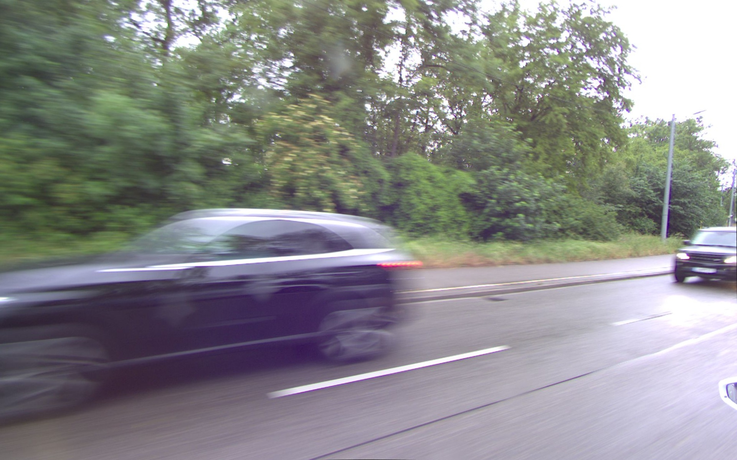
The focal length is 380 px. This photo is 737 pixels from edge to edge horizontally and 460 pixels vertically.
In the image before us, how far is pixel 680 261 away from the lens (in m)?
12.8

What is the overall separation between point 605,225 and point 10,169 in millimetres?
25377

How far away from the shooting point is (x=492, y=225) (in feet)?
54.6

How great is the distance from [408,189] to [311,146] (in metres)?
5.42

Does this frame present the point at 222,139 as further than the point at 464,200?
No

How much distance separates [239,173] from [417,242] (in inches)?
400

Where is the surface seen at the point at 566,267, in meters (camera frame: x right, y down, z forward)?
(7.12, 1.23, 13.80)

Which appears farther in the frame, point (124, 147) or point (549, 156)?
point (549, 156)

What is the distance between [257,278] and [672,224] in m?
38.9

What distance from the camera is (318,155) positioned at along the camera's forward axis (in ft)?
45.8

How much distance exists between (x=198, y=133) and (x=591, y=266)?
1534cm

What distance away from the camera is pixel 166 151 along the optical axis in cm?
1090

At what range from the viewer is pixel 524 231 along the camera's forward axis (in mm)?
16189

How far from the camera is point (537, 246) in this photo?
1617cm

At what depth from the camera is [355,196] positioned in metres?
16.0

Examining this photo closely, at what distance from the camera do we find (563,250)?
16956mm

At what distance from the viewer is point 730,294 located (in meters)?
9.78

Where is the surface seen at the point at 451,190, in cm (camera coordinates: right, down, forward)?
(361, -182, 1687)

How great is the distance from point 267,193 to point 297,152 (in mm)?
1815

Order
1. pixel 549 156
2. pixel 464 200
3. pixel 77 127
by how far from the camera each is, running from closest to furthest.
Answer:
1. pixel 77 127
2. pixel 464 200
3. pixel 549 156

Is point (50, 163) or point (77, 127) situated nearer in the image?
point (50, 163)

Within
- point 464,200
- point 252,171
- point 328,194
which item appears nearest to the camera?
point 252,171

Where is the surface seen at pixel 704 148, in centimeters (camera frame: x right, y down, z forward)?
(4059, -994, 4607)
